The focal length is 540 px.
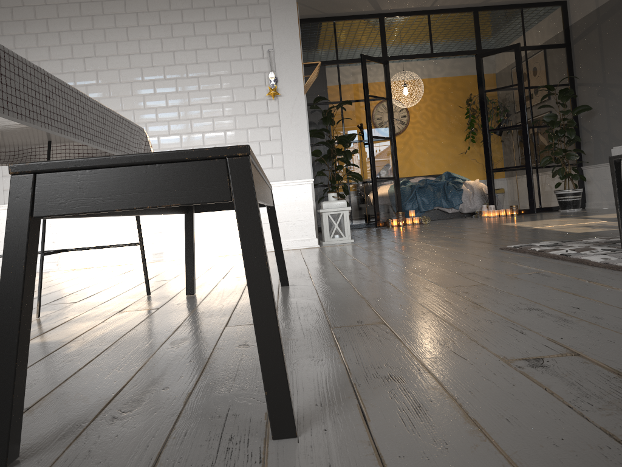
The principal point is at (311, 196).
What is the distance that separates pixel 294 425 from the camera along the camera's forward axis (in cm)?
81

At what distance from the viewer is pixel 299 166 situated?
4.68 metres

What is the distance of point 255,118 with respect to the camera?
4665 millimetres

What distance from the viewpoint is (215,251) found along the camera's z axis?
463 cm

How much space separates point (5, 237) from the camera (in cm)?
85

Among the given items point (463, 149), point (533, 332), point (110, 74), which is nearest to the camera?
point (533, 332)

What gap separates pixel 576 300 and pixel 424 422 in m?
1.01

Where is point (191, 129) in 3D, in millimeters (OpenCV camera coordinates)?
(-1036, -582, 4639)

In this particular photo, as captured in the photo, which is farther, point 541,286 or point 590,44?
point 590,44

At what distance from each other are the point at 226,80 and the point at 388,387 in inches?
158

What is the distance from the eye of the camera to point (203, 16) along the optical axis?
4668mm

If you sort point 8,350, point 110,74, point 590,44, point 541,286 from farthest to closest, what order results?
1. point 590,44
2. point 110,74
3. point 541,286
4. point 8,350

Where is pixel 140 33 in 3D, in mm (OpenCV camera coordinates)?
(-1475, -1404, 4634)

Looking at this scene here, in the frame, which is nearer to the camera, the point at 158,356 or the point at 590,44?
the point at 158,356

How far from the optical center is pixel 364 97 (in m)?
7.11

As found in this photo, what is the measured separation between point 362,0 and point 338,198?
11.1ft

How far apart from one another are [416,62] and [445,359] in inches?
385

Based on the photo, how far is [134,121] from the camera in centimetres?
462

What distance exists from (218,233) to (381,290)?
2.78m

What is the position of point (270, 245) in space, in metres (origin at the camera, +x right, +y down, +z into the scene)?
(-0.35, 0.43, 4.66)

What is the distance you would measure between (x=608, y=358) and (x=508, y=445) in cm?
46

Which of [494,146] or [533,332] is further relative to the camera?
[494,146]

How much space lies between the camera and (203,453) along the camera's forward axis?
30.9 inches
